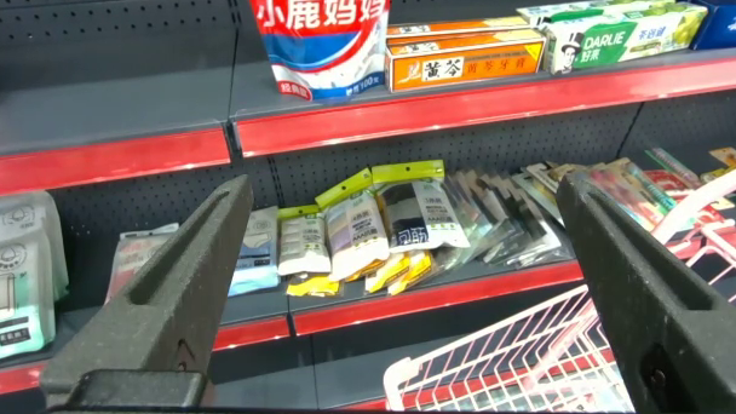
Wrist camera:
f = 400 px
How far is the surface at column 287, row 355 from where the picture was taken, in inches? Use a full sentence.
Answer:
The distance between the lens and the surface at column 287, row 355 is 41 inches.
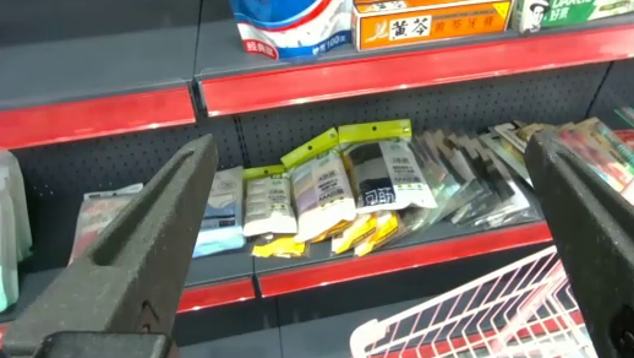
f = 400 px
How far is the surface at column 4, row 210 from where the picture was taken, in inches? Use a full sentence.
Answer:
The distance between the lens and the surface at column 4, row 210 is 30 inches.
